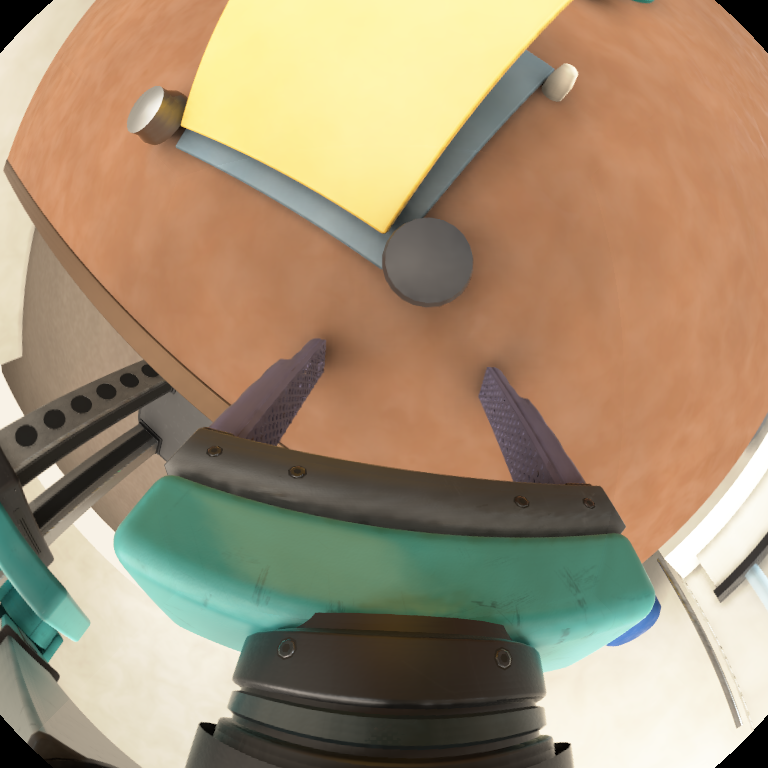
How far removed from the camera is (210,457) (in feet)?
0.23

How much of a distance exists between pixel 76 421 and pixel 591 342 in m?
0.95

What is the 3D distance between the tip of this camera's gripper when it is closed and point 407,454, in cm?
7.1

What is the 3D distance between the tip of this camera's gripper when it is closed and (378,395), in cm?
2.9

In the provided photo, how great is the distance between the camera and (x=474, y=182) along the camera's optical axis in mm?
164

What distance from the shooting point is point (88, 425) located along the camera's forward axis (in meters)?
0.50

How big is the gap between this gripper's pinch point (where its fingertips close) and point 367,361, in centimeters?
2.7

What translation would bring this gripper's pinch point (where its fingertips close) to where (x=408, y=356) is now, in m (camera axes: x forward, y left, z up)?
(0.001, -0.003, 0.008)

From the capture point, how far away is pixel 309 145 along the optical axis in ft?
0.45

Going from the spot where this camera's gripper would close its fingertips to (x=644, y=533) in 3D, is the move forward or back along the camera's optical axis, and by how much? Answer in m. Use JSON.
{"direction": "forward", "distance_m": 0.038}

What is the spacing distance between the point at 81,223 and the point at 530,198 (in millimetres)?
454

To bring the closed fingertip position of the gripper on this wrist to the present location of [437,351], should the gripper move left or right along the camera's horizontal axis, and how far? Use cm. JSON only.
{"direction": "right", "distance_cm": 2.2}

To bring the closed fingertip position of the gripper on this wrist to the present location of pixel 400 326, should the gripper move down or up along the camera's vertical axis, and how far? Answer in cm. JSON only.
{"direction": "up", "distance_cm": 2.8}

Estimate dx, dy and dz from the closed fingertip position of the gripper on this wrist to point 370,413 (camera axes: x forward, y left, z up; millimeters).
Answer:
(19, 24, -32)

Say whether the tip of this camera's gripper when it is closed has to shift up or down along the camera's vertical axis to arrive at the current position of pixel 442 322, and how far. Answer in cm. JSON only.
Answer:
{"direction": "up", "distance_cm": 3.1}

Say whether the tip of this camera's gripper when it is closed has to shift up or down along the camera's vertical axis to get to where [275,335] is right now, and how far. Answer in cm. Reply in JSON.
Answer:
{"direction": "up", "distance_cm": 2.5}

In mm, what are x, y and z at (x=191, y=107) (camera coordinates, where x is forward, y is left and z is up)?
(127, 144, 207)

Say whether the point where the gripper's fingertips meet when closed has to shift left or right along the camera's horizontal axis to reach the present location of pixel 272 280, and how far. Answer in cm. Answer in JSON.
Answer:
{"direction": "left", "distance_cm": 9.4}

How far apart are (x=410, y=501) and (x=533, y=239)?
18.7cm

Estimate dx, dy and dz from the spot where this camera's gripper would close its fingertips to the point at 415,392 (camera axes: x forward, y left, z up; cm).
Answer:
(0.9, -0.8, -1.6)
